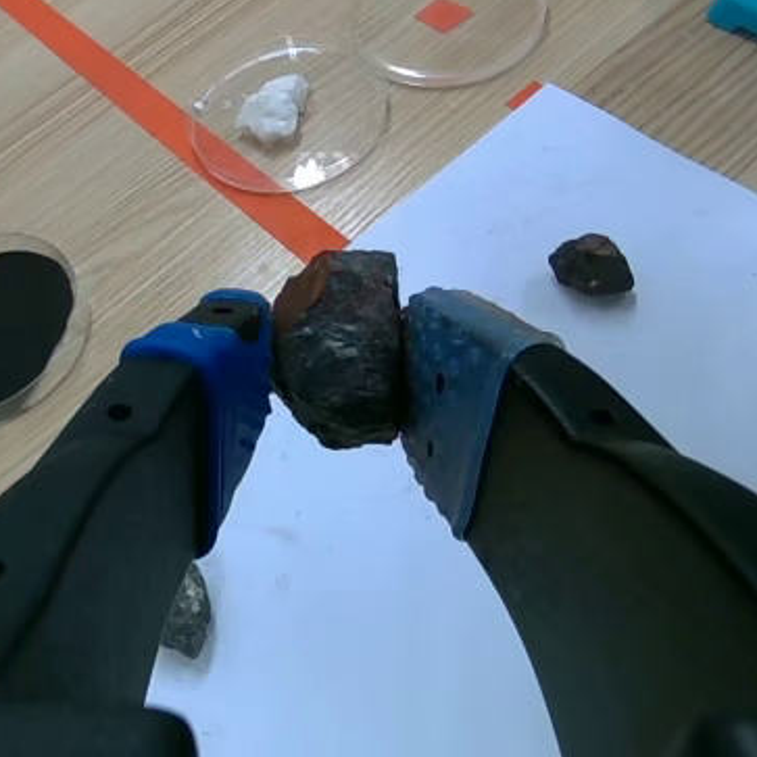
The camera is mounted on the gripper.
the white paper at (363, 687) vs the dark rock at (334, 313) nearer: the dark rock
